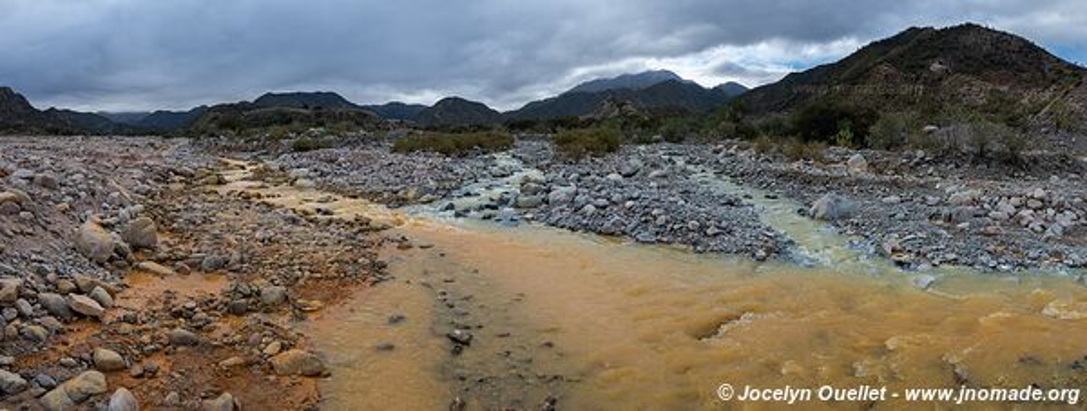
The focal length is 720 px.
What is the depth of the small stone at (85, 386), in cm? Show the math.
Opposite edges: (66, 392), (105, 376)
Physical size: about 31.2 cm
Size in the image = sqrt((105 - 66)^2 + (392 - 376)^2) = 42 px
Depth = focal length * physical size / size in the image = 720 * 31.2 / 42 = 534.9 cm
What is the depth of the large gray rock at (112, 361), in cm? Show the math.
Opposite edges: (91, 357), (127, 363)
Physical size: about 28.8 cm
Size in the image = sqrt((127 - 91)^2 + (363 - 357)^2) = 36 px
Depth = focal length * physical size / size in the image = 720 * 28.8 / 36 = 576.0 cm
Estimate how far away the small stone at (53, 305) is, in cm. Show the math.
Opposite edges: (37, 297), (72, 312)
Physical size: about 34.6 cm
Size in the image = sqrt((72 - 37)^2 + (312 - 297)^2) = 38 px
Depth = focal length * physical size / size in the image = 720 * 34.6 / 38 = 655.6 cm
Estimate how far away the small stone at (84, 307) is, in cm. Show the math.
Opposite edges: (67, 299), (105, 313)
Physical size: about 37.4 cm
Size in the image = sqrt((105 - 67)^2 + (313 - 299)^2) = 40 px
Depth = focal length * physical size / size in the image = 720 * 37.4 / 40 = 673.2 cm
